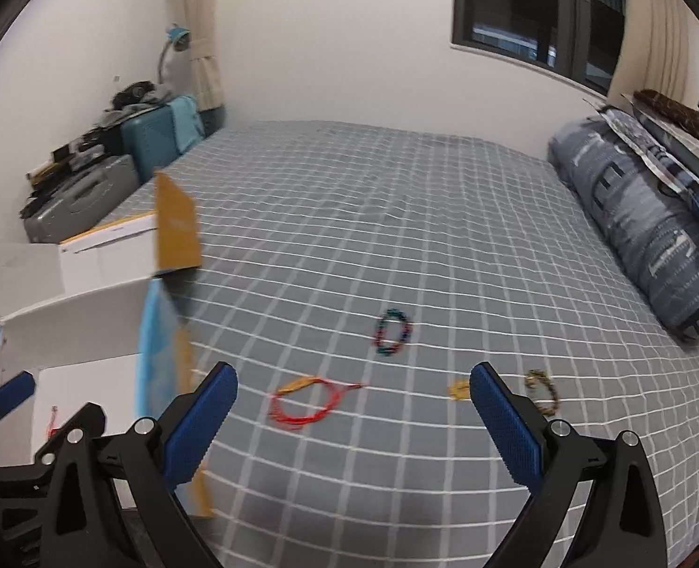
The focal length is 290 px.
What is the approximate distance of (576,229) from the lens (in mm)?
634

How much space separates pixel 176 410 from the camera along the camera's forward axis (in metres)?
0.07

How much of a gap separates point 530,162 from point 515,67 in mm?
388

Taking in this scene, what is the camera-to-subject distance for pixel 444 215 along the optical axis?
63.9 cm

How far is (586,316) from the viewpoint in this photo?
15.38 inches

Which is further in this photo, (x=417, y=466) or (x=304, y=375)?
(x=304, y=375)

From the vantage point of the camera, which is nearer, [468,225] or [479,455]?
[479,455]

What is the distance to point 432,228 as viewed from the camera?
592mm

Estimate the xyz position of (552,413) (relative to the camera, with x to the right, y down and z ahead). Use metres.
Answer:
(0.249, 0.160, 0.264)

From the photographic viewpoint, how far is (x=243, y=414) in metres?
0.28

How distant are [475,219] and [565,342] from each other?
0.37 meters

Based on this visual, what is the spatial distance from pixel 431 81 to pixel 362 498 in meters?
1.19

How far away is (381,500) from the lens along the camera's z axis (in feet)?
0.70

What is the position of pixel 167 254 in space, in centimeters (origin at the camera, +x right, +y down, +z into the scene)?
(-21.9, -3.6, 29.7)

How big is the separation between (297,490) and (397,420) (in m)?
0.13

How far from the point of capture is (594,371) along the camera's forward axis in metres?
0.30

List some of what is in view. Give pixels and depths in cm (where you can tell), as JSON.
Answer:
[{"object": "window", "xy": [535, 23]}, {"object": "red cord bracelet", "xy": [302, 402]}, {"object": "dark multicoloured bead bracelet", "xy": [393, 332]}, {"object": "folded blue quilt", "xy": [645, 244]}, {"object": "brown-gold bracelet", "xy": [544, 391]}, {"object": "grey checked bedspread", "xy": [395, 206], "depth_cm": 65.5}]

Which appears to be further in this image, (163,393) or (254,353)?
(254,353)
